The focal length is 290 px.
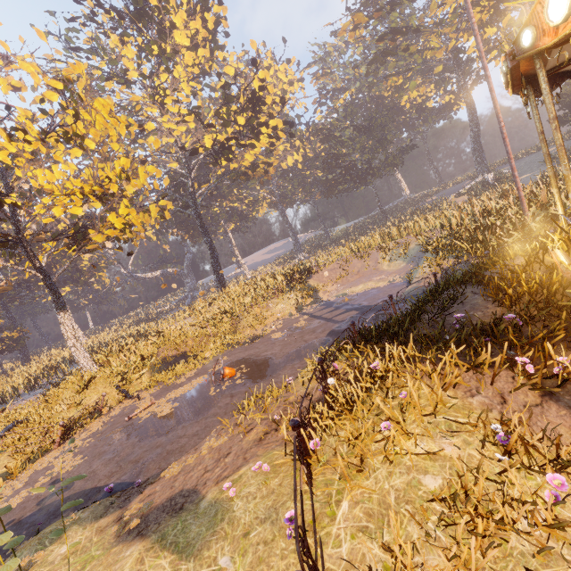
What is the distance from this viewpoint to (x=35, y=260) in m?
14.0

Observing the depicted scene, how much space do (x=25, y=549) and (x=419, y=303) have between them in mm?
10093

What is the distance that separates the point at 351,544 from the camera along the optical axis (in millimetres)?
2965

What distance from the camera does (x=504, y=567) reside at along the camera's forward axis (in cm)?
242

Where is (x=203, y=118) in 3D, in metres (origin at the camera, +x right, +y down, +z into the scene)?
(-13.72, -28.11, 47.97)

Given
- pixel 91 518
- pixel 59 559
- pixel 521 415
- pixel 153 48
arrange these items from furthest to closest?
pixel 153 48
pixel 91 518
pixel 59 559
pixel 521 415

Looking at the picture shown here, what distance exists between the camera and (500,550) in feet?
8.29

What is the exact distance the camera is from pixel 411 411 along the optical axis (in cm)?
402

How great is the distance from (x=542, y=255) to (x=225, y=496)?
8.98 meters

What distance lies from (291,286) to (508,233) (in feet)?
41.3

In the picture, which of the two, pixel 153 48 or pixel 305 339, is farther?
pixel 153 48

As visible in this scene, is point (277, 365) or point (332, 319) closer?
point (277, 365)

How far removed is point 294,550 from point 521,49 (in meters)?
7.23

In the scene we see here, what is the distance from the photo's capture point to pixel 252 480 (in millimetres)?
4504

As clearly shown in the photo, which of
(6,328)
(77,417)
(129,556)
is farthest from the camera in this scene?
(6,328)

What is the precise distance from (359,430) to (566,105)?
44.1 meters

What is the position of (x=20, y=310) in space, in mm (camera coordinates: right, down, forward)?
(-53075, 4923, 57281)

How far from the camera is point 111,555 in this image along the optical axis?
441 centimetres

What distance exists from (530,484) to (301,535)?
2.45m

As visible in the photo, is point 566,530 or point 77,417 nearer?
point 566,530

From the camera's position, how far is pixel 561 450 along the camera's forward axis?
3064 mm

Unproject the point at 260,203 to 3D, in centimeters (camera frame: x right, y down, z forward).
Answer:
(-489, -1628, 5694)

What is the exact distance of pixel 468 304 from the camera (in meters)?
7.31
